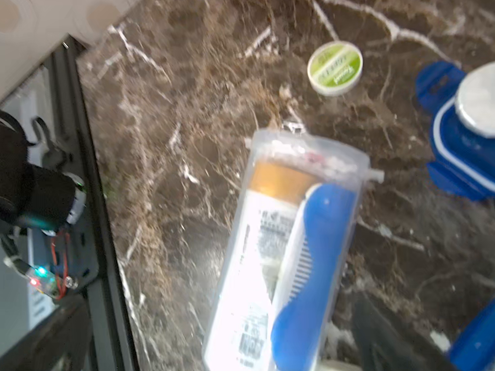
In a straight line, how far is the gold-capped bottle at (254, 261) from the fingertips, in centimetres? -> About 7.2 cm.
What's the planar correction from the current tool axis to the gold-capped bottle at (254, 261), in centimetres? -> Right: 1.9 cm / down: 4.0 cm.
